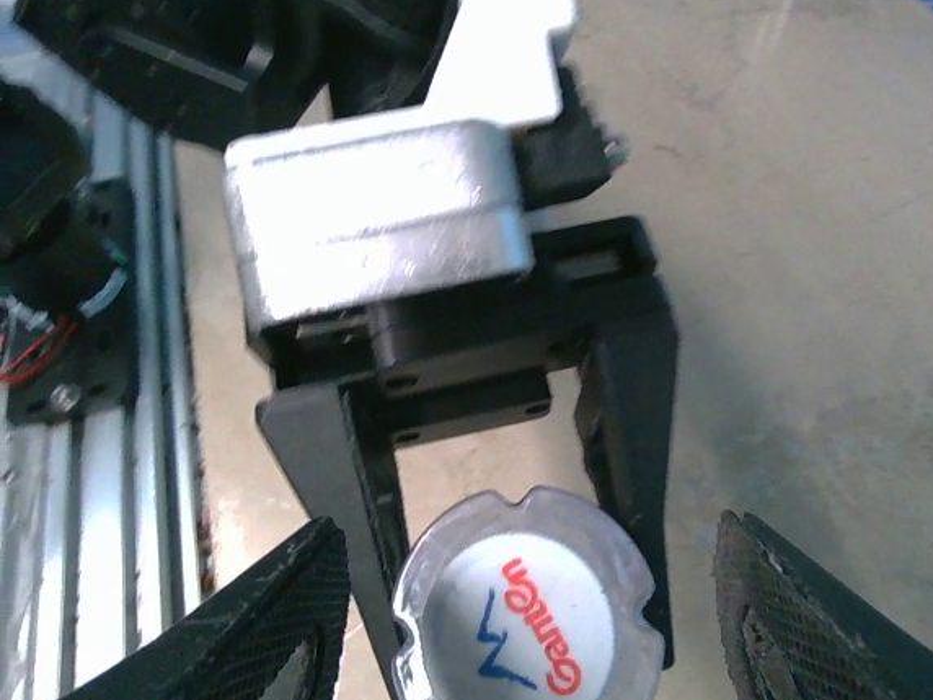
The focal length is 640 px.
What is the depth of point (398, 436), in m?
0.185
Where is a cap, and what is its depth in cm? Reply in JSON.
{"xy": [530, 635], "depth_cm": 10.9}
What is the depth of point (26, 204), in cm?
33.1
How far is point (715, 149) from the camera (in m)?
0.508
